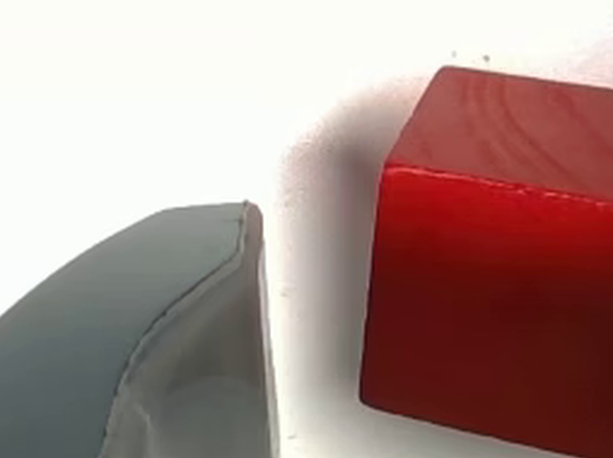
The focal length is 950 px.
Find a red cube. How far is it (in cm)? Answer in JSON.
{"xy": [544, 208], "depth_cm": 11.7}
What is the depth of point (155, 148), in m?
0.177
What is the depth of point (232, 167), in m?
0.174
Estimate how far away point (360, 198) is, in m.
0.168
